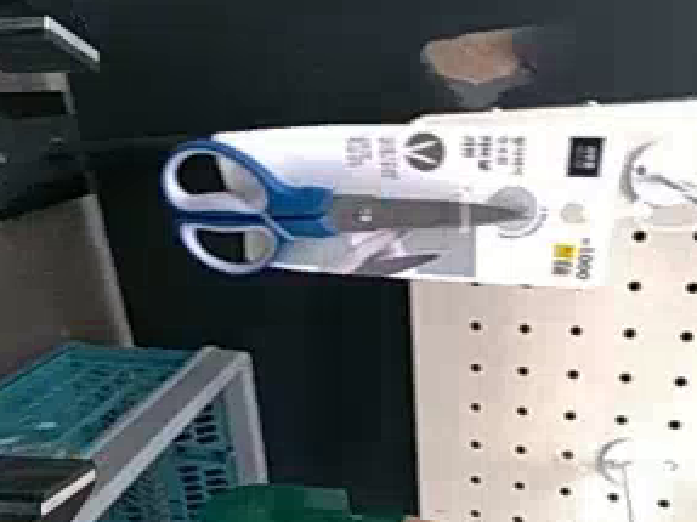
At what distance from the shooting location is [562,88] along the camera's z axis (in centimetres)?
29.7

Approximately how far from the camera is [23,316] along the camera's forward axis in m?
0.370

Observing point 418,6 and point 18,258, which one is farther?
point 18,258

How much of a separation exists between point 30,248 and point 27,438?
14.4cm

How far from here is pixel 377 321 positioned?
38.7cm

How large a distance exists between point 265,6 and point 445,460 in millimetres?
325

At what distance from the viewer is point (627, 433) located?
31.8 cm

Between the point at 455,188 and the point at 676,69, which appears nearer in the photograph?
the point at 455,188

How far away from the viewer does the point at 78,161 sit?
409mm

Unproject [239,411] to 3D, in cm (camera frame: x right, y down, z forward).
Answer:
(-7.8, 10.8, 37.7)

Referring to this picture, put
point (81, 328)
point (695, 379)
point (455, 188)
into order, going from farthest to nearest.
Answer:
point (81, 328) → point (695, 379) → point (455, 188)

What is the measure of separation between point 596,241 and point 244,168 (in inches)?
6.31

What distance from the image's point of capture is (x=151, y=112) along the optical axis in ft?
1.262

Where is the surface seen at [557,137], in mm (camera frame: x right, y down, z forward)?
(80, -47, 200)

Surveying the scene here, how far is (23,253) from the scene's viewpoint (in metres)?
0.371

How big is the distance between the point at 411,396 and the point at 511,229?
0.213 m

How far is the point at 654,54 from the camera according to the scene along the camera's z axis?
28.0 cm

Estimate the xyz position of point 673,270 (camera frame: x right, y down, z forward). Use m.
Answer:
(0.177, 0.005, 0.282)

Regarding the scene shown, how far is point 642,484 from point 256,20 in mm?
384

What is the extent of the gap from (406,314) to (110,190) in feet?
0.833

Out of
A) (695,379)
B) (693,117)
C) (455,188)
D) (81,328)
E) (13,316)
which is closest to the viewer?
(455,188)

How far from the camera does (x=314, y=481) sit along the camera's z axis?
1.465 ft

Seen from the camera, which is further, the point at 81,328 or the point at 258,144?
the point at 81,328
